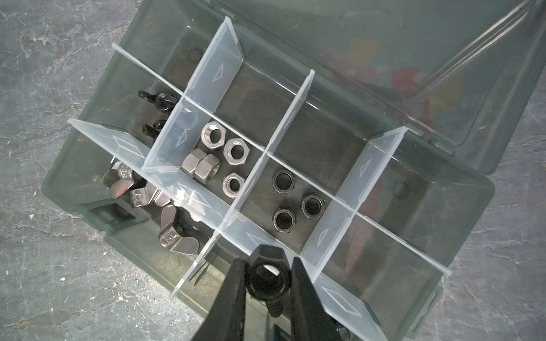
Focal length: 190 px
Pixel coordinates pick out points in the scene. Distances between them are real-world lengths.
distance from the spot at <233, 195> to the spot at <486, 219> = 23.4 centimeters
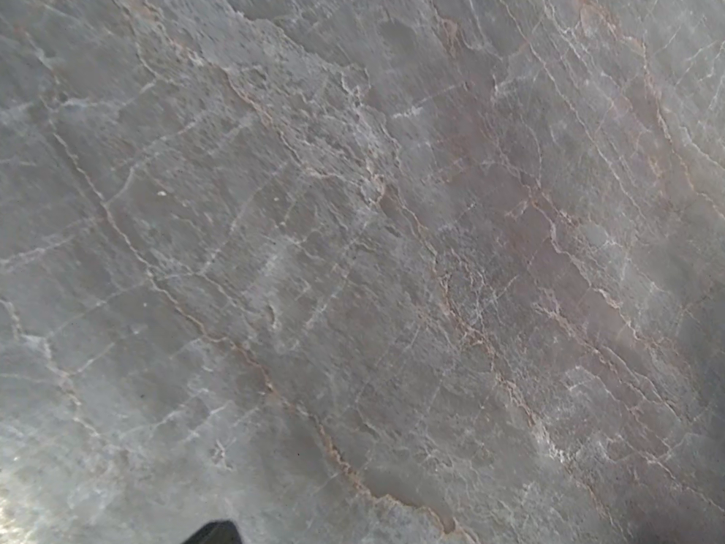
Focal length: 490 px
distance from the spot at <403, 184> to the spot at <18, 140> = 10.8 centimeters
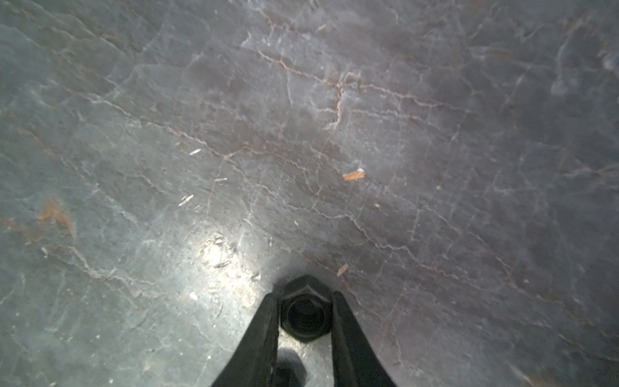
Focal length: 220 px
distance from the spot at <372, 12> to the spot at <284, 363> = 14.8 centimeters
